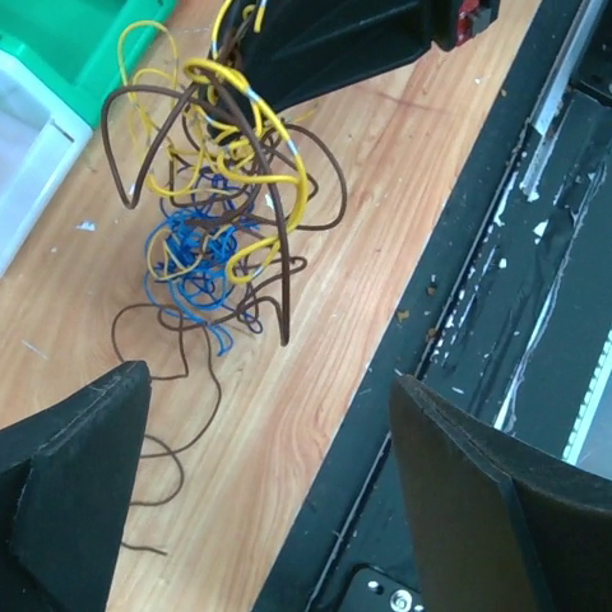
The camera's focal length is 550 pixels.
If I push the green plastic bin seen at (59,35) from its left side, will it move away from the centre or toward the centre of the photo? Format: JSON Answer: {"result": "toward the centre"}
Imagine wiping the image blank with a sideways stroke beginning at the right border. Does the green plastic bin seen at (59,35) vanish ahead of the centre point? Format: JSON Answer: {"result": "no"}
